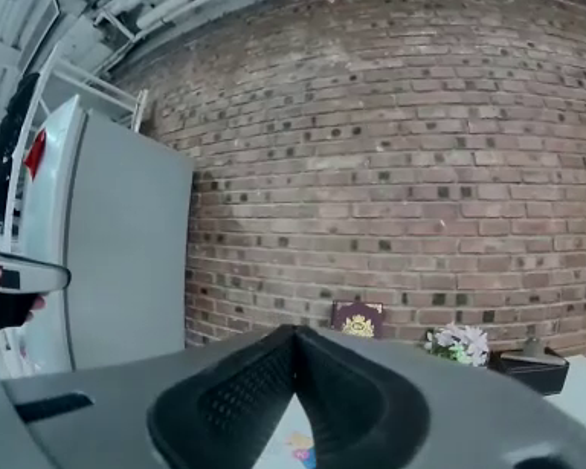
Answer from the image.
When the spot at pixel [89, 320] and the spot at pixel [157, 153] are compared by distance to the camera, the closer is the spot at pixel [89, 320].
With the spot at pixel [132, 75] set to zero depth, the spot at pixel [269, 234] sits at -484 mm.
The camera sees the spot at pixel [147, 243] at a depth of 749 mm.
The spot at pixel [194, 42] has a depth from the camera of 1126 mm.
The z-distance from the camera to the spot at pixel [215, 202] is 979 mm.
